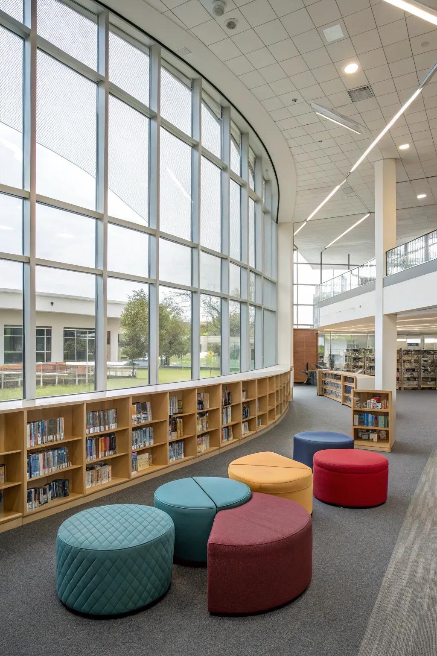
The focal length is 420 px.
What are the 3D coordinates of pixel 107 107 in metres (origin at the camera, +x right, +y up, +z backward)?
(-1.56, 3.11, -5.90)

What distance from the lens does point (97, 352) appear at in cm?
586

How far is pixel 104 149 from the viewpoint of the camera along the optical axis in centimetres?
585

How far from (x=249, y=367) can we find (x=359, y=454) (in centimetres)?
548

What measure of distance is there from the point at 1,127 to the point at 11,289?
1.86m

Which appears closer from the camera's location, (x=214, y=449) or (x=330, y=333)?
(x=214, y=449)

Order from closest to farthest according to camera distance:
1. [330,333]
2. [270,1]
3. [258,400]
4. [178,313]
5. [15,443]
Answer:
1. [15,443]
2. [270,1]
3. [178,313]
4. [258,400]
5. [330,333]

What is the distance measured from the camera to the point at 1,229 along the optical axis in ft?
15.5

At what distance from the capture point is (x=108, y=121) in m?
5.92

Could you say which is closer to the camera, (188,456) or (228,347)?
(188,456)

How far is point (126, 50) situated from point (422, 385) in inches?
701

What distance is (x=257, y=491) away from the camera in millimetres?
3867

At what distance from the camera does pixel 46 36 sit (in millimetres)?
5289

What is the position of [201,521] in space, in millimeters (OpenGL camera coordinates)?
(-131, -1498, -3242)

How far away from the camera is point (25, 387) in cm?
485

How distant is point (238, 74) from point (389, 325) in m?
6.41

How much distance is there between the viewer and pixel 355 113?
28.0 ft

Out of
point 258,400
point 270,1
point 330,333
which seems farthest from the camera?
point 330,333

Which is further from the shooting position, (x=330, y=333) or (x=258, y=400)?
(x=330, y=333)

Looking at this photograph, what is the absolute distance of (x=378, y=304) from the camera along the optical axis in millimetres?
10305

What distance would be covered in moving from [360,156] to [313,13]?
4962 mm

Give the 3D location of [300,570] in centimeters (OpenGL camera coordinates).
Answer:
(56, -167, -289)

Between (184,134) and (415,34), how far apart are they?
153 inches
